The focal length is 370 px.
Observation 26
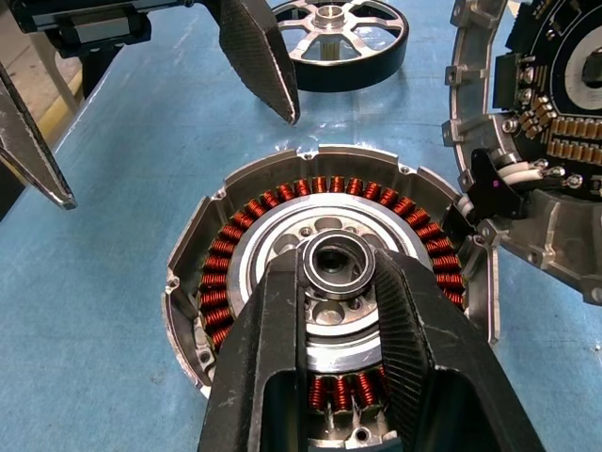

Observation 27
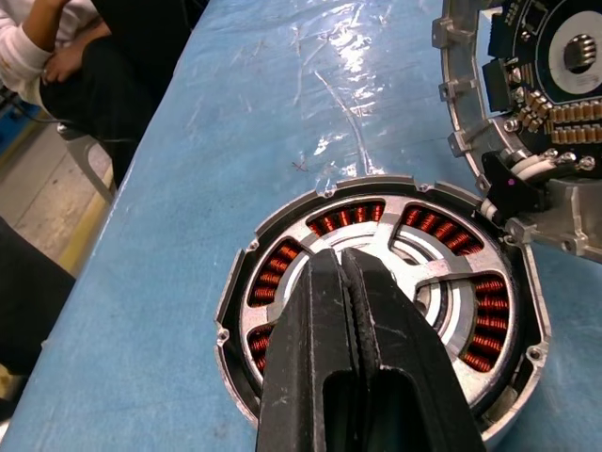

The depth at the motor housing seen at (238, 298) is 5.2 in.
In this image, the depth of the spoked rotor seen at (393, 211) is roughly 5.3 in.
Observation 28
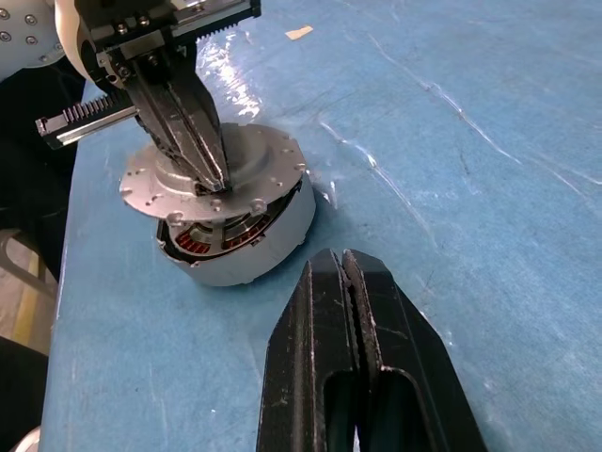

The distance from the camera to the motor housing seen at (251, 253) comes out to 7.2 in.
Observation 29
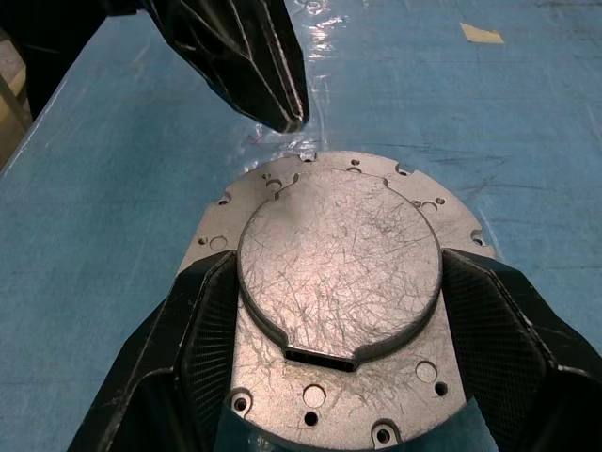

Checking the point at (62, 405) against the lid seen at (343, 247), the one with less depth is the lid seen at (343, 247).
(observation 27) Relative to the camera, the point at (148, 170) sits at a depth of 10.1 in.
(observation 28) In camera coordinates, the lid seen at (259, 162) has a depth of 7.0 in.
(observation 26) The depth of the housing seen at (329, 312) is 3.9 in.
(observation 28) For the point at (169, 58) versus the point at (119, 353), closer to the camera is the point at (169, 58).
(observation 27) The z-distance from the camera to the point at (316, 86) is 10.5 in.
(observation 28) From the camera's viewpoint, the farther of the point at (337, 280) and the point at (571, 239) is the point at (571, 239).
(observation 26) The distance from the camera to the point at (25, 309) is 5.6 in.
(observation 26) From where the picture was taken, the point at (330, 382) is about 3.6 in away.
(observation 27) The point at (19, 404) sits 6.4 in from the camera.
